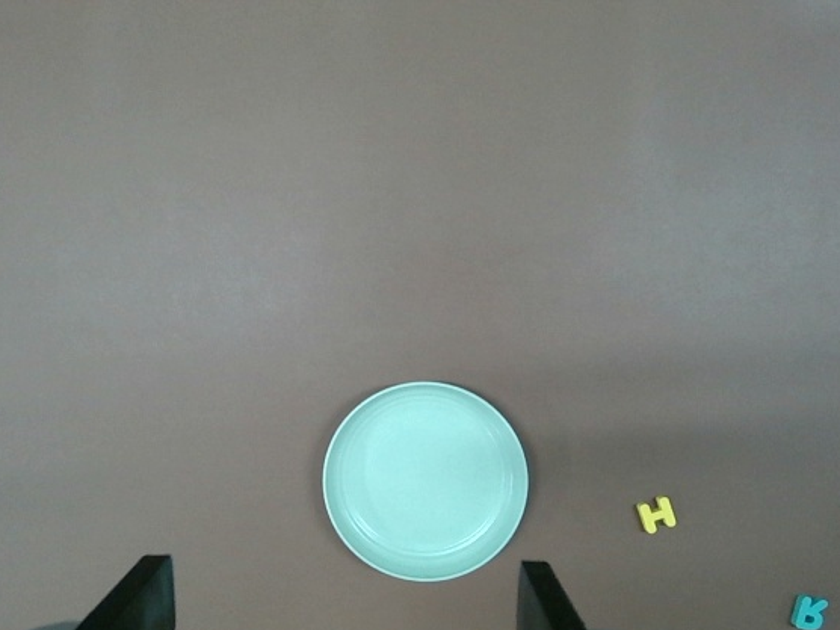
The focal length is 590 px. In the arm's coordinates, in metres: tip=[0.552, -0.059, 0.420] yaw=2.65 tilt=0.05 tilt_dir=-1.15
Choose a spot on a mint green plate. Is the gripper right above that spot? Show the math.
Mint green plate: at (425, 475)
Spot straight below the gripper: (390, 406)
Error right in the picture ~ 0.033 m
Error up in the picture ~ -0.071 m
Picture right, in the arm's axes = (cos(yaw), sin(yaw)) = (cos(2.65), sin(2.65)) = (-0.882, 0.472)
Picture up, in the arm's axes = (-sin(yaw), cos(yaw)) = (-0.472, -0.882)
Move = error right * picture right + error up * picture up = 0.033 * (-0.882, 0.472) + (-0.071) * (-0.472, -0.882) = (0.004, 0.078) m
New position = tip + move = (0.552, -0.059) + (0.004, 0.078) = (0.556, 0.019) m
Distance to move = sqrt(0.004**2 + 0.078**2) = 0.078 m
Lined up (within 0.02 m)? 0.078 >= 0.02, so no
